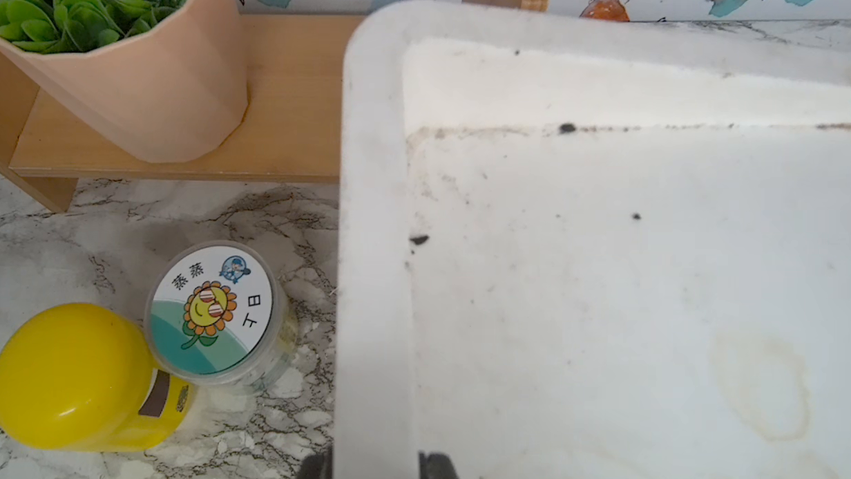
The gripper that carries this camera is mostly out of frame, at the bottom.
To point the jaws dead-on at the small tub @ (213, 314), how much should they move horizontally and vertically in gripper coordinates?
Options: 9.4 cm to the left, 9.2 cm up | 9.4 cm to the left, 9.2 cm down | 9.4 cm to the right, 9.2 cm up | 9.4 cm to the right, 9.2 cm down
9.4 cm to the left, 9.2 cm down
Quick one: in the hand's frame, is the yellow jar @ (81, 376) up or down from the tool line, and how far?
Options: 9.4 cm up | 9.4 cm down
9.4 cm down
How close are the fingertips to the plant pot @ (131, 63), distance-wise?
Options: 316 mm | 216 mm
216 mm
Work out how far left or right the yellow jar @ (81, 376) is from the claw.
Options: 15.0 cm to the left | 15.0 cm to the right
15.0 cm to the left
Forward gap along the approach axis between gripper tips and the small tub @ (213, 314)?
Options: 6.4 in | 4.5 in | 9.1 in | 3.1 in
6.4 in
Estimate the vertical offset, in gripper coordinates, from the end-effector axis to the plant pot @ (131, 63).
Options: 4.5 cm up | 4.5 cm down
4.5 cm up
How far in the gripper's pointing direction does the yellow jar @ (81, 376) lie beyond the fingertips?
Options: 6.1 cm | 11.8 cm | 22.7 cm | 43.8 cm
11.8 cm
